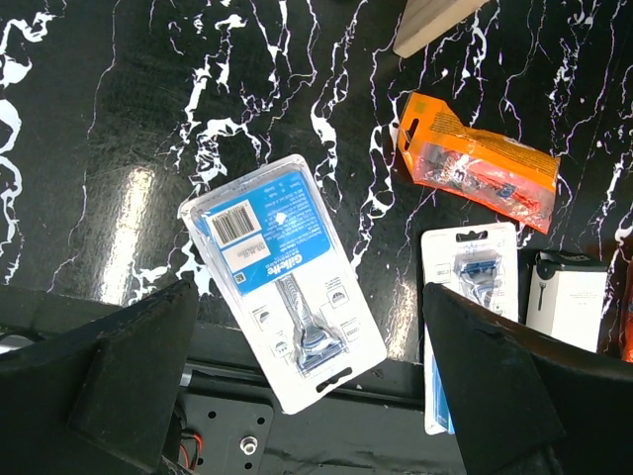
Starting at the blister card at pixel <262, 232> in the picture, which horizontal direction leads away from the orange pouch at pixel <485, 167>, right or left? Return JSON.
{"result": "left"}
If crop_x is updated from the orange pouch at pixel <485, 167>'s center x to the blister card at pixel <262, 232>'s center x, does the crop move toward the right or left? Return JSON.
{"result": "left"}
